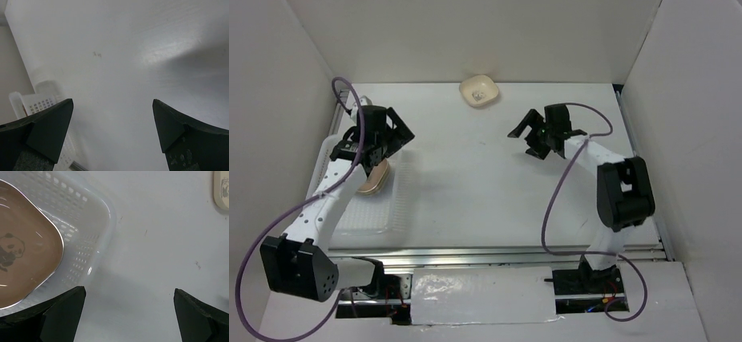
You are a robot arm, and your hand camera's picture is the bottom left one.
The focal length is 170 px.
If I wanted my jaws lined up with the brown plate at (25, 255), how far would I slide sideways (millimeters)? Positive means left. -> +146
Depth to the brown plate at (25, 255), please. [millimeters] -> 227
